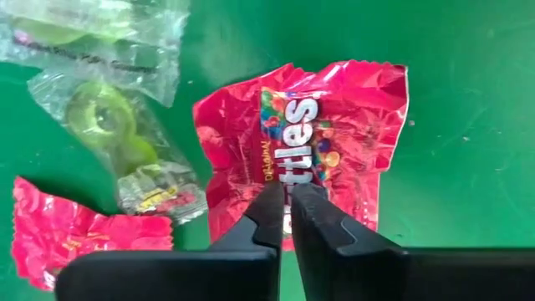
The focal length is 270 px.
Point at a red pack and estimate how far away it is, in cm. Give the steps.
Location: (298, 126)
Edge pixels: (211, 162), (393, 150)
Span in pixels = √((393 − 211)² + (162 − 150)²) = 182 px
Real span ≈ 6.7 cm
Depth = focal length × real span ÷ span in pixels = 270 × 6.7 ÷ 182 = 9.9 cm
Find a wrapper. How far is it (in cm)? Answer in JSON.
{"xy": [171, 188], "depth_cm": 12.2}
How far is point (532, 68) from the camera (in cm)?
9.6
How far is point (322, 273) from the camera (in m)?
0.066
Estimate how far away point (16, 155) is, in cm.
12.7
